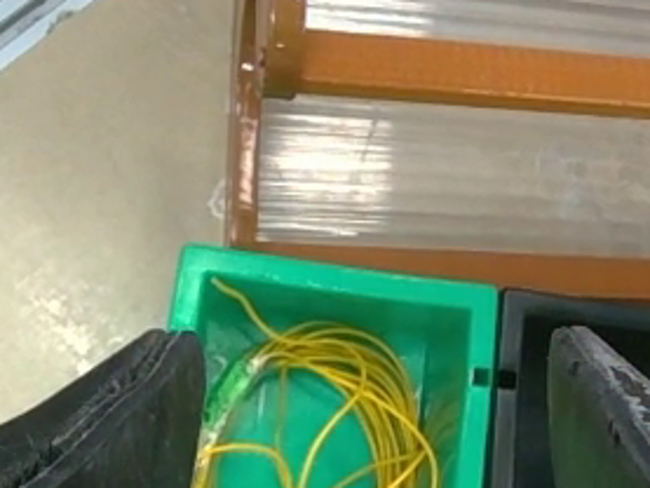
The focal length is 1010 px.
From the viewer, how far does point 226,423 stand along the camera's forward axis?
1.337 ft

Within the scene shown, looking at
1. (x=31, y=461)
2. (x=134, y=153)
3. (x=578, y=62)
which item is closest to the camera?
(x=31, y=461)

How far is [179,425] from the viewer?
0.447 feet

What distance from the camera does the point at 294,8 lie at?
299 millimetres

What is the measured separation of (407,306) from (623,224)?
15.3cm

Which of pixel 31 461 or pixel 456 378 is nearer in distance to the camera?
pixel 31 461

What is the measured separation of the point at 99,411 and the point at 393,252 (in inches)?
13.60

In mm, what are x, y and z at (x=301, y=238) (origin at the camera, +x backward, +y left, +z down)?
(-459, 9, -3)

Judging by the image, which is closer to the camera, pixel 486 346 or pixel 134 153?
pixel 486 346

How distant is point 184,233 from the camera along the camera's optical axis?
1.492ft

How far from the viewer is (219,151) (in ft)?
1.522

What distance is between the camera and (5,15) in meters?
0.483

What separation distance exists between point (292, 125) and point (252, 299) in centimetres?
10.2

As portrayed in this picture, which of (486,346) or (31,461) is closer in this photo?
(31,461)

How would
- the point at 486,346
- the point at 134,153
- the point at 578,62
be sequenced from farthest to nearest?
the point at 134,153
the point at 486,346
the point at 578,62

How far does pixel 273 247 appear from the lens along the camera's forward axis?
443 millimetres

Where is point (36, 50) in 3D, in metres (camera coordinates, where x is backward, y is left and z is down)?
(-0.462, 0.128, -0.087)

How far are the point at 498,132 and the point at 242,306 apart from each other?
161 millimetres

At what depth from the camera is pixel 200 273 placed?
37.3 centimetres

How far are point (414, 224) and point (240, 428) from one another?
0.394 feet

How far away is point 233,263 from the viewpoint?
1.230 feet

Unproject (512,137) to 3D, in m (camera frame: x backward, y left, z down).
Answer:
(-0.487, -0.093, -0.052)
